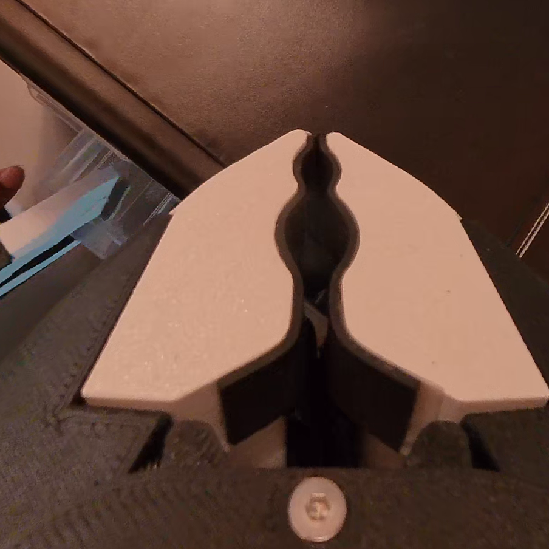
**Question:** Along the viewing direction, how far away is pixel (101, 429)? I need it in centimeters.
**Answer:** Roughly 6.8 cm from the viewpoint.

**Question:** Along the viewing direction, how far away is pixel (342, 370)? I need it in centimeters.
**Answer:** About 7.7 cm from the camera.

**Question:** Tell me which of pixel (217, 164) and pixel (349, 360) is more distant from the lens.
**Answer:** Looks like pixel (217, 164).

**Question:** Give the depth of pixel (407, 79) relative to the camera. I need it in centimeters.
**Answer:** Looks like 14.5 cm.

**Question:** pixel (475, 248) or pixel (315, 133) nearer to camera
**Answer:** Pixel (475, 248) is nearer.

